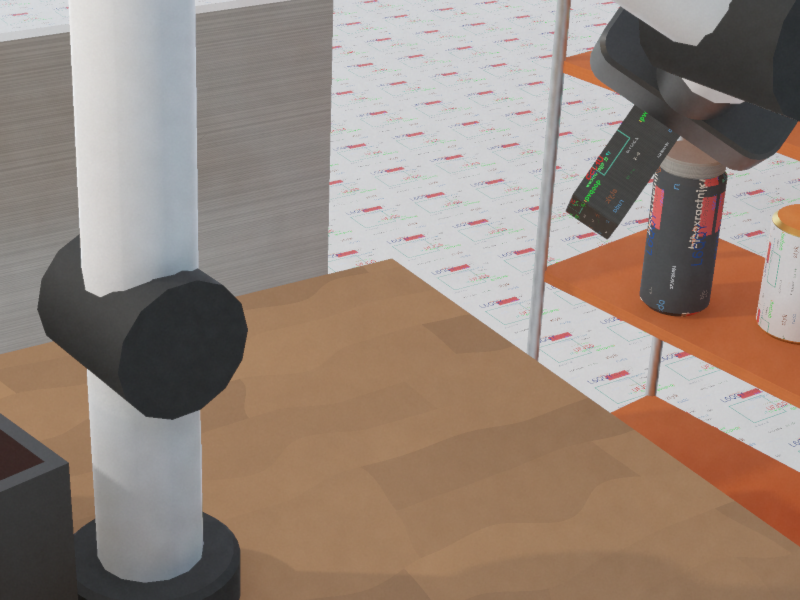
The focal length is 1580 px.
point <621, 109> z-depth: 13 feet.
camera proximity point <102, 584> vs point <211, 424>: Point <102, 584>.
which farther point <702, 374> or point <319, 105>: Point <702, 374>.
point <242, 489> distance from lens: 3 feet.
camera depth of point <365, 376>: 4 feet.
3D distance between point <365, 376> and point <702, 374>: 5 feet.
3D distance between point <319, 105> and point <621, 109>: 8 feet.
